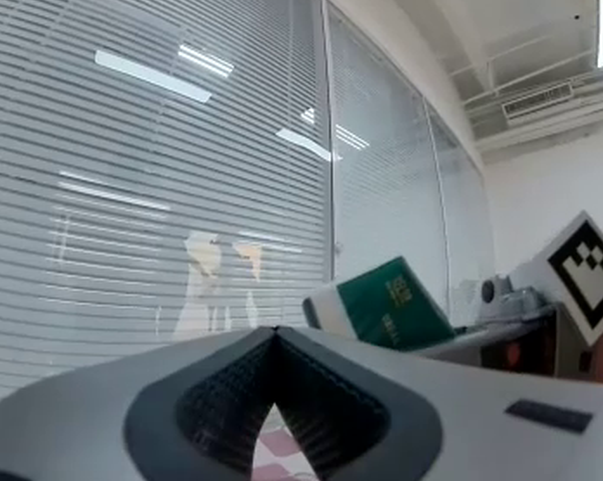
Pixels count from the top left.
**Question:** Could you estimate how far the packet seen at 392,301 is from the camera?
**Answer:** about 15.7 centimeters

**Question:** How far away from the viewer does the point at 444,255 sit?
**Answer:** about 147.3 centimeters

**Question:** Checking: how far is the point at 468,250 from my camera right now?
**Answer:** about 193.7 centimeters

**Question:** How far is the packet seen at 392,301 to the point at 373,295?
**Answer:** about 1.2 centimeters

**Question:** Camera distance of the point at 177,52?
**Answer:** about 48.2 centimeters

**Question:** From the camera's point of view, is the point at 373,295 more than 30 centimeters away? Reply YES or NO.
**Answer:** NO

